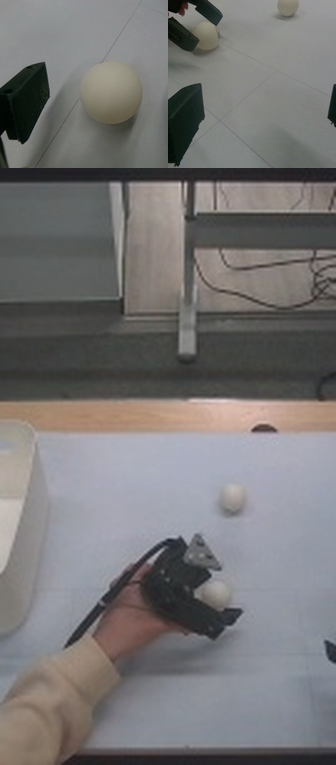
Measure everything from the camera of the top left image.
Operator: Give me the depth of the cream-white ball near (110,92).
a) 0.051 m
b) 0.083 m
Robot: b)
Operator: What does the cream-white ball near (110,92) measure across?
a) 0.060 m
b) 0.155 m
c) 0.037 m
d) 0.096 m
Robot: c)
